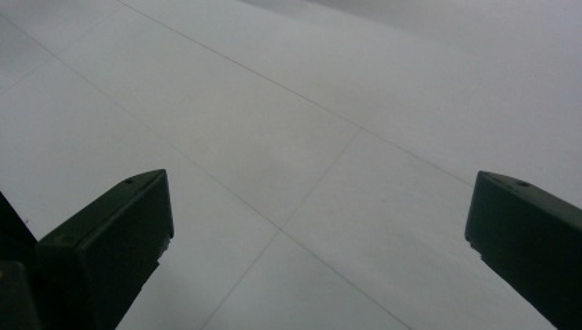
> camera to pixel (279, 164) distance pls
0.211 meters
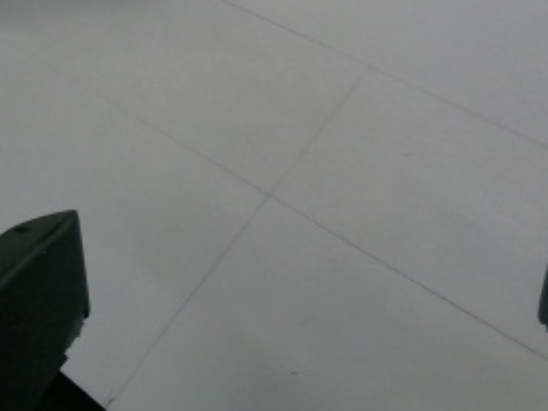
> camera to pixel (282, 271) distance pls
0.198 meters
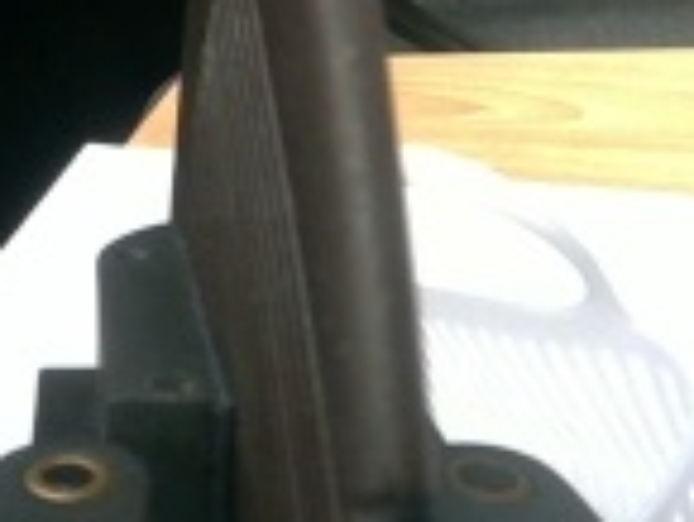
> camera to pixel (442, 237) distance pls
0.448 meters
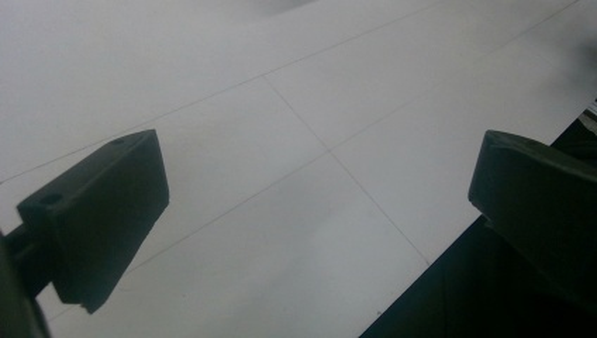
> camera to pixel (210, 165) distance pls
0.217 meters
